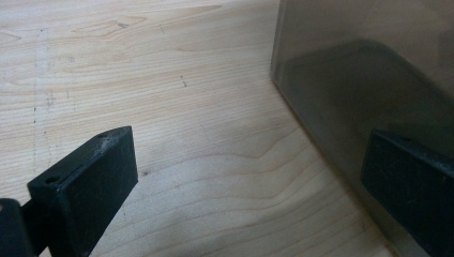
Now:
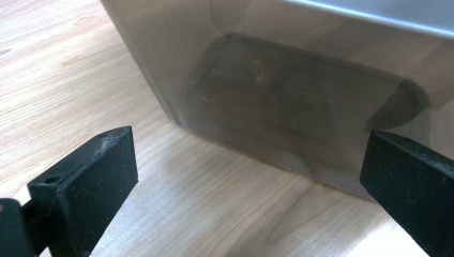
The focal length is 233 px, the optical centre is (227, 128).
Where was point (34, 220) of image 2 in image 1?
on the gripper
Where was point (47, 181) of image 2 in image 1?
on the gripper
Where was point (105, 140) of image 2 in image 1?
on the gripper
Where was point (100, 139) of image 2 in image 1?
on the gripper
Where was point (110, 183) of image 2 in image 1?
on the gripper
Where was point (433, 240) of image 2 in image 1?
on the gripper
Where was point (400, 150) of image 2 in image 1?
on the gripper
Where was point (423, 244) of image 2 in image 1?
on the gripper
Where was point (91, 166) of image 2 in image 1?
on the gripper
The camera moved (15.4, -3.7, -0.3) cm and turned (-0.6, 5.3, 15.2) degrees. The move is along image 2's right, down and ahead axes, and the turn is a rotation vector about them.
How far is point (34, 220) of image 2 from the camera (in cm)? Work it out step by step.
Same point in image 1: it moves with the camera, so can't triangulate
Estimated depth ≈ 5.3 cm
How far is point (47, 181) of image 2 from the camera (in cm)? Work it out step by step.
Same point in image 1: it moves with the camera, so can't triangulate
Estimated depth ≈ 5.7 cm
